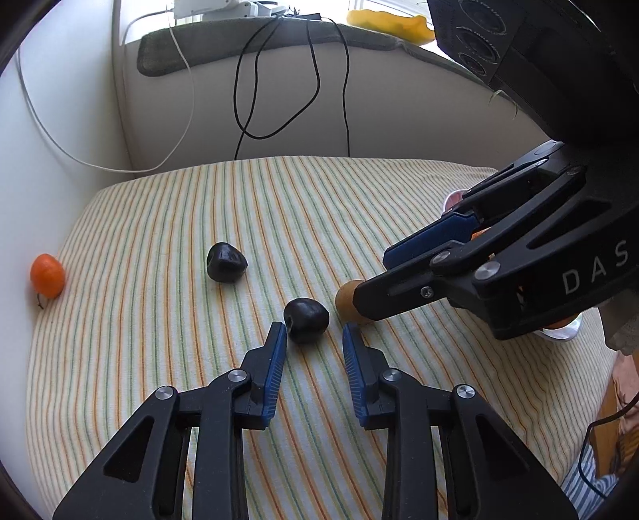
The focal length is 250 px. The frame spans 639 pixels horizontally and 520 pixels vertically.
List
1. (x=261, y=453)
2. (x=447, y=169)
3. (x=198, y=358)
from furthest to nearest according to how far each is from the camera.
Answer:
(x=447, y=169), (x=198, y=358), (x=261, y=453)

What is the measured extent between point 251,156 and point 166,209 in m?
0.23

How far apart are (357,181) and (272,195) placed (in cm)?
9.4

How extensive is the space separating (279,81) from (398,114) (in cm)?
23.7

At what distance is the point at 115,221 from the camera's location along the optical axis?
0.17m

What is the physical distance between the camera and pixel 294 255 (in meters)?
0.17

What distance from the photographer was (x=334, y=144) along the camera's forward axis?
41.5 centimetres

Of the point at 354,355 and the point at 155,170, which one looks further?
the point at 155,170

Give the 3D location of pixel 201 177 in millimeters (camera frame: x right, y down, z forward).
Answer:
(-118, -92, 226)

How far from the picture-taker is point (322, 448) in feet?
0.30

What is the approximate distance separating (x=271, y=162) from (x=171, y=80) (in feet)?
0.76

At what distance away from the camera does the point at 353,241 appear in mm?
184

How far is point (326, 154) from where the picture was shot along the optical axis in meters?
0.43

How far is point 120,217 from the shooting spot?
17.8 centimetres

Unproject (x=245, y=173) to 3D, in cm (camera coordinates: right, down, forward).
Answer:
(-7.1, -9.5, 23.5)

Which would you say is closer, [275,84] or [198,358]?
[198,358]

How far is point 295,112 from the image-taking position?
337 mm
